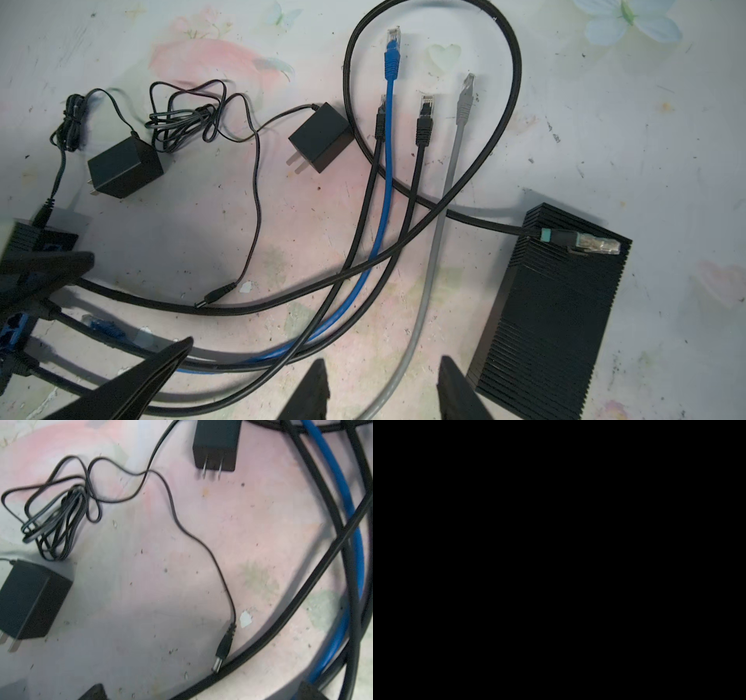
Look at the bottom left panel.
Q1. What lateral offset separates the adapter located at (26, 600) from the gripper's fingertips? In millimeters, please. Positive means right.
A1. -127

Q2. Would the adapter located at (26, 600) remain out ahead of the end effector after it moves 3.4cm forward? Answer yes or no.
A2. Yes.

